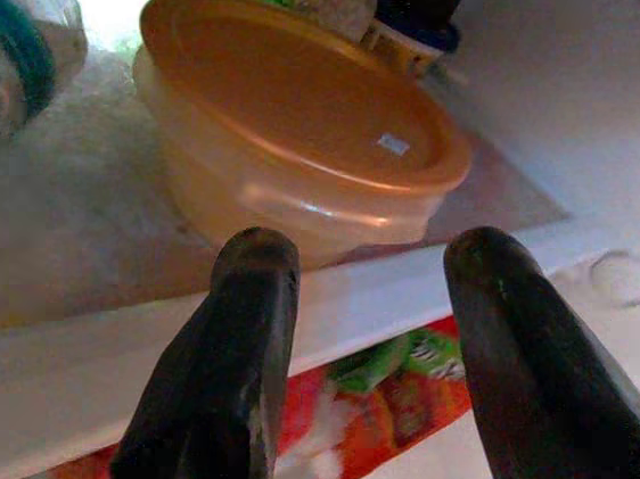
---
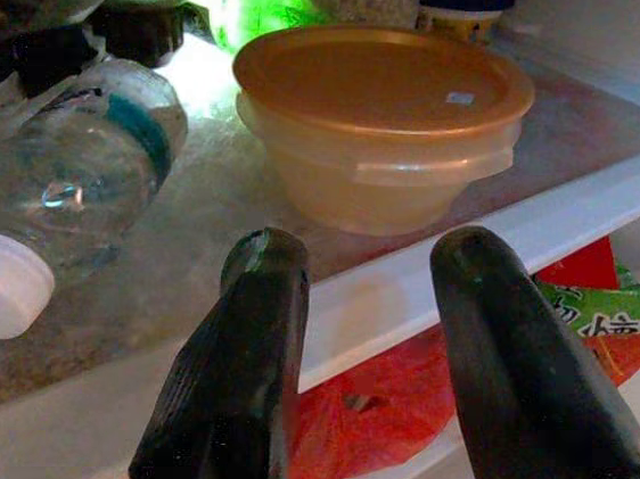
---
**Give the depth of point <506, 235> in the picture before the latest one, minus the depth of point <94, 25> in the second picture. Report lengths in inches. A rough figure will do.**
-8 in

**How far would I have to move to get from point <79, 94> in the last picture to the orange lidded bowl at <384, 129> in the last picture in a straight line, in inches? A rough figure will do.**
5 in

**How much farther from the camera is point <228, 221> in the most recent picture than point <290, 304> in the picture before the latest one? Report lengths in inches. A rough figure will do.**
5 in

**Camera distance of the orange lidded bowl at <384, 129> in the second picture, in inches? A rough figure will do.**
6 in

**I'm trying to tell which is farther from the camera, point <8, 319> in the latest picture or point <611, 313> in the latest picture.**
point <611, 313> in the latest picture

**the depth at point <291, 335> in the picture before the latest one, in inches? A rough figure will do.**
3 in

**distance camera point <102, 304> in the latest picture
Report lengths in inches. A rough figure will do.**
6 in

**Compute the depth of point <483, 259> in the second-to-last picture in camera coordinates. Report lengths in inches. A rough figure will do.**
3 in

